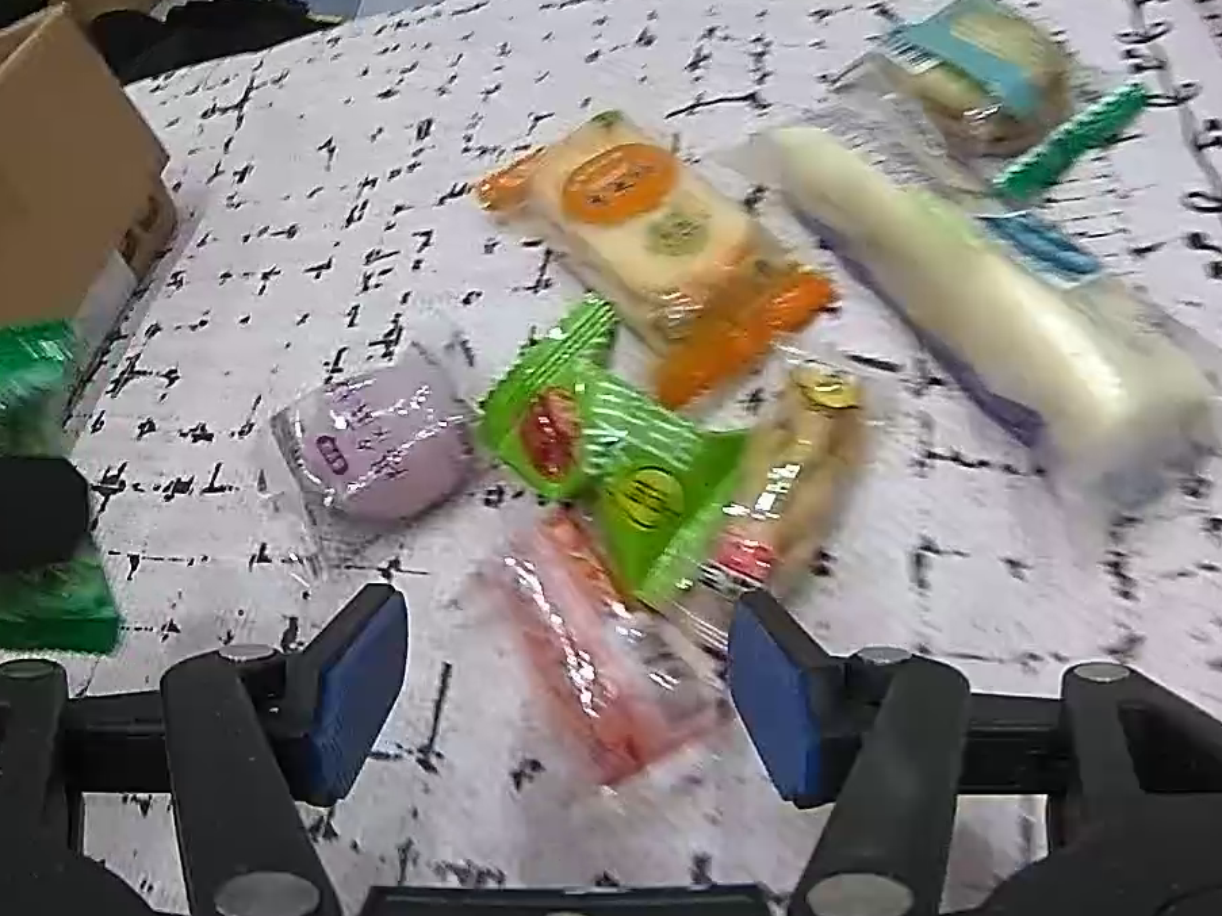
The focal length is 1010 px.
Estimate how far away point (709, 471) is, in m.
0.205
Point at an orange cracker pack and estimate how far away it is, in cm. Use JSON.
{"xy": [662, 246], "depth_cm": 23.6}
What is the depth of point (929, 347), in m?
0.214
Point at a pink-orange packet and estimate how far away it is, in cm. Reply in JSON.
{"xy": [608, 666], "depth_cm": 18.2}
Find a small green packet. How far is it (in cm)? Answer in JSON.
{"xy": [608, 443], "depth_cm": 20.4}
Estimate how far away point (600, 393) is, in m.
0.210
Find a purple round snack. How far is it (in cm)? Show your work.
Pixel: (385, 443)
Opposite edges: (298, 489), (467, 403)
Size in pixels = sqrt((467 - 298)^2 + (489 - 403)^2) = 190 px
Physical size: about 4.4 cm
Depth = focal length * physical size / size in pixels = 1010 * 4.4 / 190 = 23.4 cm
